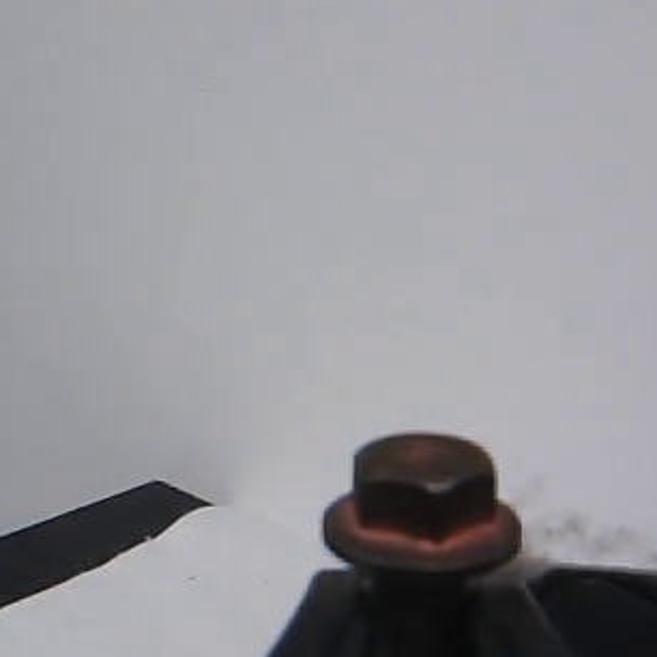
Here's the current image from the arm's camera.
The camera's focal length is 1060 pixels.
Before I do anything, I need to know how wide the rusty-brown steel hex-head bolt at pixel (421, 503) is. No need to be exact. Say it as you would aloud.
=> Nineteen millimetres
